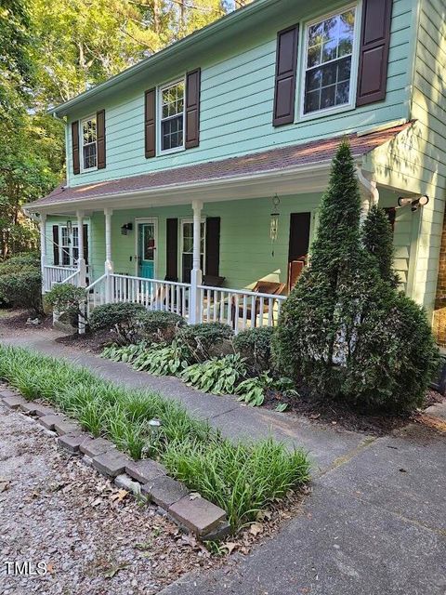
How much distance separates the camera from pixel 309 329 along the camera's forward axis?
407 centimetres

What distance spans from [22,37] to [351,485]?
12.5m

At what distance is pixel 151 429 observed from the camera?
10.8 ft

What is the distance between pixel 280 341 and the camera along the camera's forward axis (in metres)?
4.30

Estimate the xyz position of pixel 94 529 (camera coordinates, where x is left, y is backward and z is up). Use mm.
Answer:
(768, -2361, -1383)

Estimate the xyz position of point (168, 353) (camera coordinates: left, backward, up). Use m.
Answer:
(0.85, -6.20, -0.88)

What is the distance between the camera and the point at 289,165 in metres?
5.20

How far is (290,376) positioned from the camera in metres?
4.52

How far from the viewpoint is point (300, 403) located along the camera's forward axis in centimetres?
453

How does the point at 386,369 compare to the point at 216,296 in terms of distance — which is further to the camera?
the point at 216,296

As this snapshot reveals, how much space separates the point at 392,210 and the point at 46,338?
717 cm

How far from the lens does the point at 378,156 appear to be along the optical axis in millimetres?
4715

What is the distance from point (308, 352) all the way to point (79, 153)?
10.6 metres

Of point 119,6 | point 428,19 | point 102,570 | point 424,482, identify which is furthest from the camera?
point 119,6

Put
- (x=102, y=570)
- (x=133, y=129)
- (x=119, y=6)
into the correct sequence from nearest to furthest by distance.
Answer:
(x=102, y=570) → (x=133, y=129) → (x=119, y=6)

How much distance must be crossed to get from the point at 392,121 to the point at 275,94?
2297 millimetres

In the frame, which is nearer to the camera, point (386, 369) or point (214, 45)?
point (386, 369)

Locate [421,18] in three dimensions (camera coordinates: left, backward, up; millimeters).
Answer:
(-2689, -5367, 3785)

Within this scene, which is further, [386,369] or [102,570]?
[386,369]

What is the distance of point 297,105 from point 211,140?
82.4 inches

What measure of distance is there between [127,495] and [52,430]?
1361 mm

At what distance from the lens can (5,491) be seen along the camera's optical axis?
275cm

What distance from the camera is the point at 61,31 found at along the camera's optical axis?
18516 millimetres
